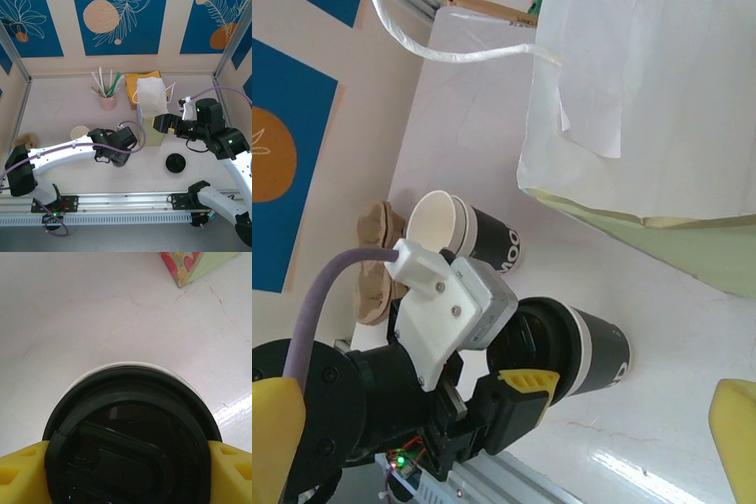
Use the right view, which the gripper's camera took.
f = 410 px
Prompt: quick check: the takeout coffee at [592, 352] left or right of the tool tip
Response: right

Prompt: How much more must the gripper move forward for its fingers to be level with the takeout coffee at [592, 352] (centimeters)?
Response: 18.8

